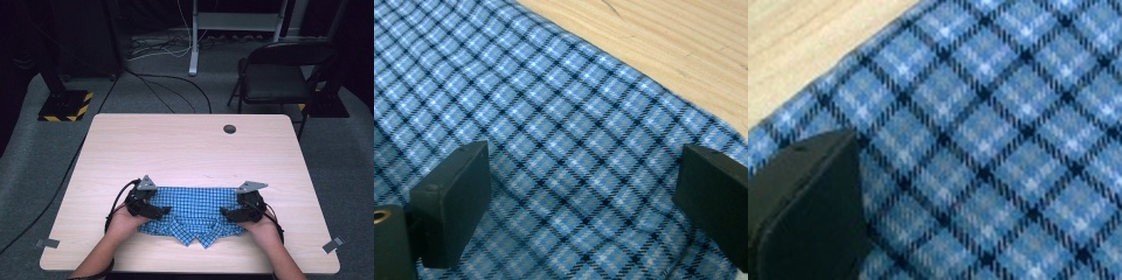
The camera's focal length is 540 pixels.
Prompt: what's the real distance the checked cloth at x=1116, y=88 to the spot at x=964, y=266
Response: 0.047 m

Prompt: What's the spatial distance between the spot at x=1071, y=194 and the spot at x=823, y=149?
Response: 0.046 m

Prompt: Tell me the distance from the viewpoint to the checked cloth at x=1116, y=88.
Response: 0.106 m

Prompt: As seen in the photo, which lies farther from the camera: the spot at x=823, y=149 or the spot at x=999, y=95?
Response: the spot at x=999, y=95

